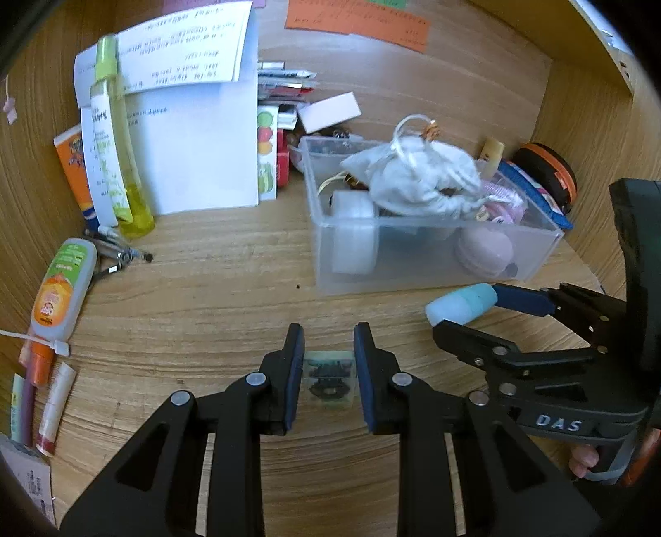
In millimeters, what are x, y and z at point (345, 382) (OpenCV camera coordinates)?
(7, 53, 110)

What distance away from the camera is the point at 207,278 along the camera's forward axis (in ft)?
0.63

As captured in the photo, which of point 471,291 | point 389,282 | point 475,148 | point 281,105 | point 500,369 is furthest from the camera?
point 475,148

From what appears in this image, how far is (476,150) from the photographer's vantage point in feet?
1.32

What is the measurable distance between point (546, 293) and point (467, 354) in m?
0.10

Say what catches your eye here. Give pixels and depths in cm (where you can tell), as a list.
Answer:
- small pale-green tile (329, 382): 11.0 cm
- orange-green tube (62, 285)
- yellow spray bottle (118, 144)
- box (540, 252): 19.9 cm

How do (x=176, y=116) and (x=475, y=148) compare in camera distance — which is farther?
(x=475, y=148)

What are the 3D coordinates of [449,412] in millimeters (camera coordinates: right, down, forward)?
(36, 44, 63)

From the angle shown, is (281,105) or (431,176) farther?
(281,105)

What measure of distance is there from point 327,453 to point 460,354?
3.81 inches

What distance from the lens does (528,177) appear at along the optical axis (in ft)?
1.11

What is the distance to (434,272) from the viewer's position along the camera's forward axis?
196 mm

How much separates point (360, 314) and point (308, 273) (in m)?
0.06

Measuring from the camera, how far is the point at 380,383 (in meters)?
0.08

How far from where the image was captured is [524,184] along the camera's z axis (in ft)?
1.09

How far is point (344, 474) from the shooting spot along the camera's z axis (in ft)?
0.35

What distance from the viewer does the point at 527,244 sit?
0.19 metres

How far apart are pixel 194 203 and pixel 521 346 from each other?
366 millimetres
